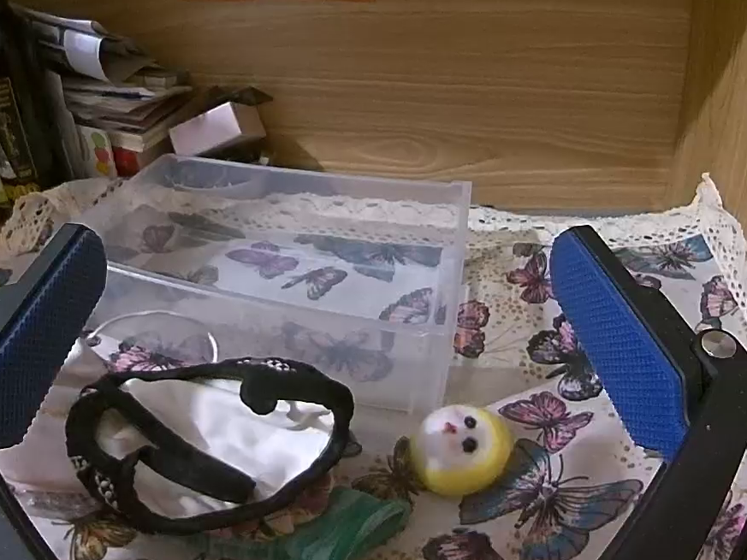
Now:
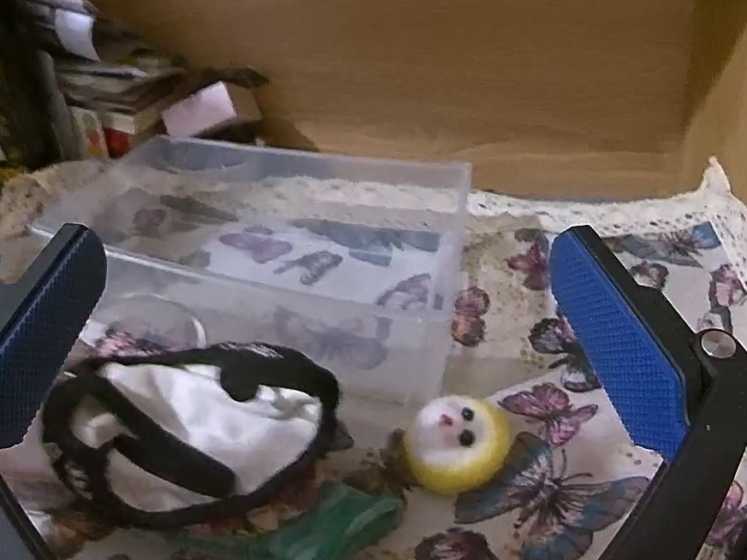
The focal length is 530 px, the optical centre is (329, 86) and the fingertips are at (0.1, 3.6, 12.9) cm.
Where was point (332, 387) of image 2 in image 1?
[346, 400]
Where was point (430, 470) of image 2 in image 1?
[435, 474]
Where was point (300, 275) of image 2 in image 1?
[307, 290]
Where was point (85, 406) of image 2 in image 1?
[108, 419]
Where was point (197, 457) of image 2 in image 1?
[217, 466]
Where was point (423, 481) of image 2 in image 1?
[429, 485]
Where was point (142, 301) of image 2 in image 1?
[155, 317]
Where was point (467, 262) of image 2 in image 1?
[468, 275]
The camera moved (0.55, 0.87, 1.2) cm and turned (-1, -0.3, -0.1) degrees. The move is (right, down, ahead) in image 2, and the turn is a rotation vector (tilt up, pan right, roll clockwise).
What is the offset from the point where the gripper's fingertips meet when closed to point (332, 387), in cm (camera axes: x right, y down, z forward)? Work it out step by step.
In image 1: (346, 400)
Lens distortion: too large to triangulate
Depth ≈ 18.1 cm
Right of the camera ≈ 0.1 cm
Down from the camera ≈ 11.7 cm
Offset = (right, down, depth) - fingertips = (0.1, 11.7, 18.1) - (0.1, 3.6, 12.9) = (0.0, 8.1, 5.2) cm
Between the fingers? no
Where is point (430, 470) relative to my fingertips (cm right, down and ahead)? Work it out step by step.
In image 1: (435, 474)
Lens distortion: too large to triangulate
Depth ≈ 17.4 cm
Right of the camera ≈ 4.2 cm
Down from the camera ≈ 15.9 cm
Offset = (right, down, depth) - fingertips = (4.2, 15.9, 17.4) - (0.1, 3.6, 12.9) = (4.1, 12.3, 4.5) cm
Between the fingers? no
